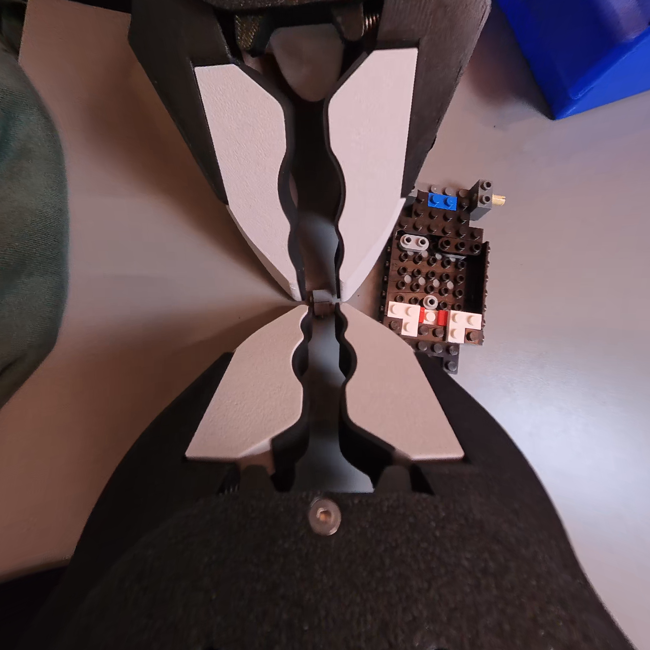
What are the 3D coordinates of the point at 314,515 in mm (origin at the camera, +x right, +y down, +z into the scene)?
(-2, 36, 51)

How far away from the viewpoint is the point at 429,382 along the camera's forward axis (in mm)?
83

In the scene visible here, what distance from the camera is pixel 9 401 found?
0.14 meters

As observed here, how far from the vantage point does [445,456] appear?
0.06m

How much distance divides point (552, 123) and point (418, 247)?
12.0 cm

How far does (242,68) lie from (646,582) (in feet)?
0.94

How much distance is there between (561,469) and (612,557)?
0.05 m

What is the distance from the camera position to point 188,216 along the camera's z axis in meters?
0.15

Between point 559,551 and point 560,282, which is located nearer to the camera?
point 559,551

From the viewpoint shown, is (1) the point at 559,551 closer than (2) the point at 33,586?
Yes

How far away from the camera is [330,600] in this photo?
0.04 m

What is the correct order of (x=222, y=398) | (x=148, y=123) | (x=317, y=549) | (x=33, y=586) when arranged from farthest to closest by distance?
(x=148, y=123) → (x=33, y=586) → (x=222, y=398) → (x=317, y=549)

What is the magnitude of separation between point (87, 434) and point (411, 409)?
6.24 inches

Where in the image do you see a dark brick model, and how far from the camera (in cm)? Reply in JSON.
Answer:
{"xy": [436, 281], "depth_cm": 15.2}

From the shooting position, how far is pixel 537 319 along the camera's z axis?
0.15 meters

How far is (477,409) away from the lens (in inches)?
2.94

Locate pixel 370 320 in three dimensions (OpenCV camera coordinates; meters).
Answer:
(0.019, -0.002, 0.113)

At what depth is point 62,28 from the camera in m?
0.16
